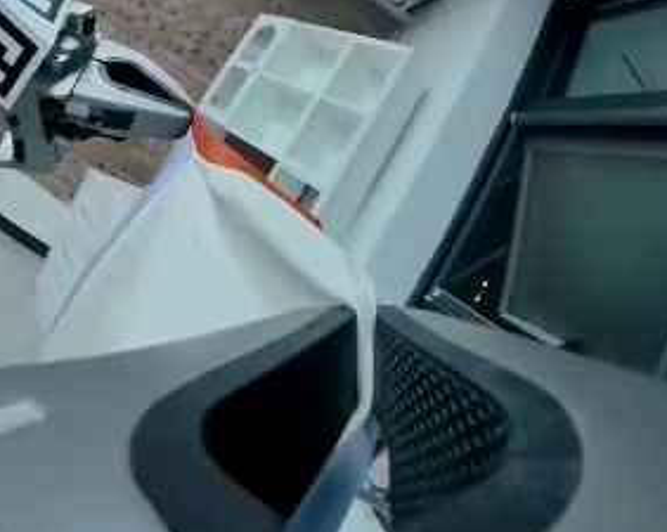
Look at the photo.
Query: I'm checking: pixel <571, 216> further than 270 cm from the camera?
Result: nope
Query: Say the depth of pixel <353, 29>. Answer in cm. A rough figure will do. Tell me briefly.
Result: 199 cm from the camera.
Query: What's the distance to pixel <521, 3> from the camera position? Answer in cm. A rough figure will do. Tell me briefly.
Result: 112 cm, roughly.
Query: Along the viewing direction, how far away is pixel <587, 235>? Answer in cm. A rough figure will do. Tell me briefly.
Result: Somewhere near 106 cm.
Query: Compare the depth of pixel <211, 60> and pixel <500, 93>; which is closer to the camera? Tell me briefly.
Result: pixel <500, 93>
Query: Give the depth of pixel <173, 62> relative to the camera. Answer in cm. A rough figure will do. Tell me briefly.
Result: It's 180 cm away.
